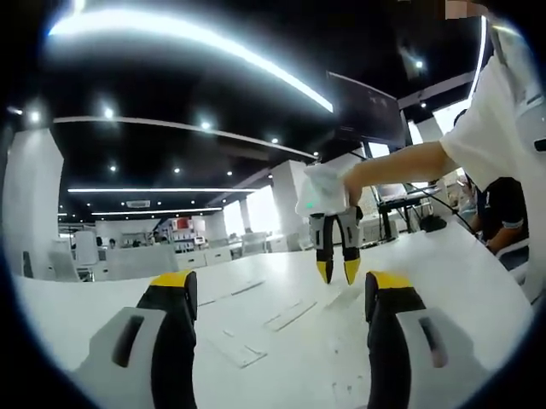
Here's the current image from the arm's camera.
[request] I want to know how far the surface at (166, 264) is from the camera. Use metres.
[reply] 0.923 metres
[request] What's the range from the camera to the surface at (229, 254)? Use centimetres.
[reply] 277.2 centimetres
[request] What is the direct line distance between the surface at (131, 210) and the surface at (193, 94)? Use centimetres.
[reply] 493.8 centimetres
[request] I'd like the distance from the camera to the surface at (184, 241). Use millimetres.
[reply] 4904 millimetres
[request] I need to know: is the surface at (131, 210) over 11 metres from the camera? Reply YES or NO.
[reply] NO
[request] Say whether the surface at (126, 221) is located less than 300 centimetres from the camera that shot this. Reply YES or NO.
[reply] NO
